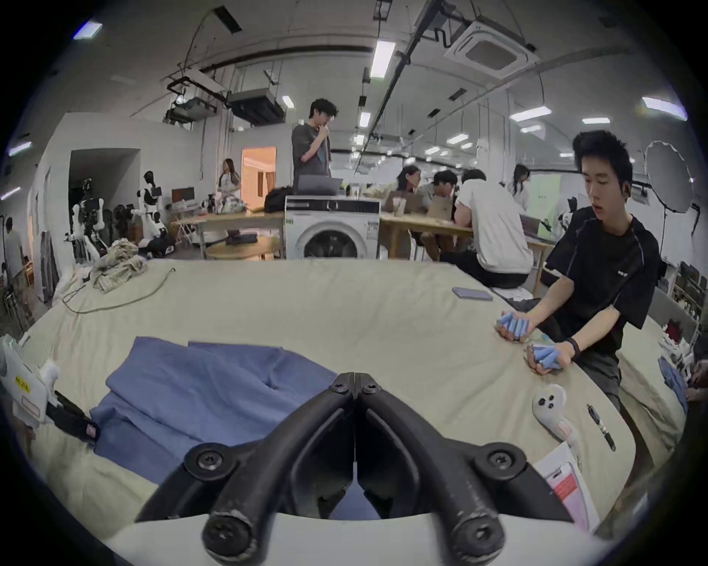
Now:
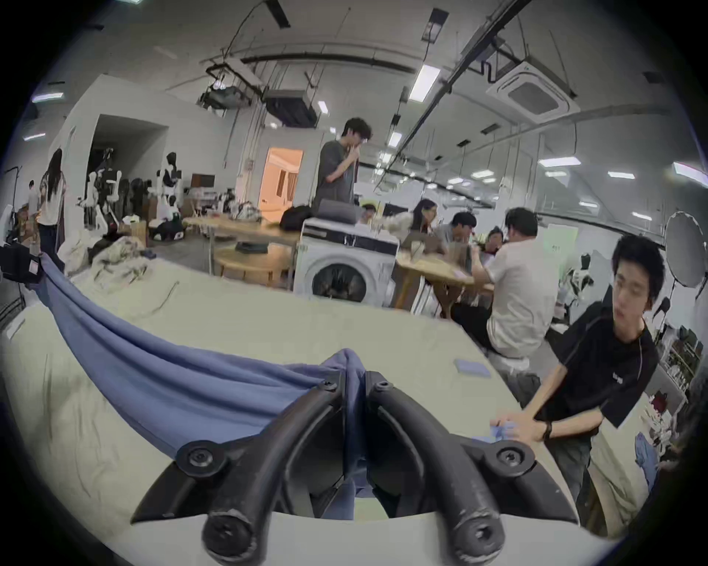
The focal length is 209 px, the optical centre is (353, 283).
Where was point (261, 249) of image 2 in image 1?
[250, 239]
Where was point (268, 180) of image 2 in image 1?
[247, 183]
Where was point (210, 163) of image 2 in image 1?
[187, 177]
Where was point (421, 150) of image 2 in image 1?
[392, 127]
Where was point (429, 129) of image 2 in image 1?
[397, 104]
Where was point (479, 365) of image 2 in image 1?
[480, 291]
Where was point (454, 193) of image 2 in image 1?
[434, 164]
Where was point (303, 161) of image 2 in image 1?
[277, 157]
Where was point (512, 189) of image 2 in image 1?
[489, 149]
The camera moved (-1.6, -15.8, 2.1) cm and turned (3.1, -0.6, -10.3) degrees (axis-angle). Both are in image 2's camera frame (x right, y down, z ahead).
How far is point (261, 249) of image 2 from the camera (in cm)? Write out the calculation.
Same point in image 1: (250, 239)
Lens distortion: too large to triangulate
Estimated depth ≈ 183.5 cm
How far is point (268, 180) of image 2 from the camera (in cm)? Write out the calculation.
Same point in image 1: (247, 183)
Lens distortion: too large to triangulate
Estimated depth ≈ 558.2 cm
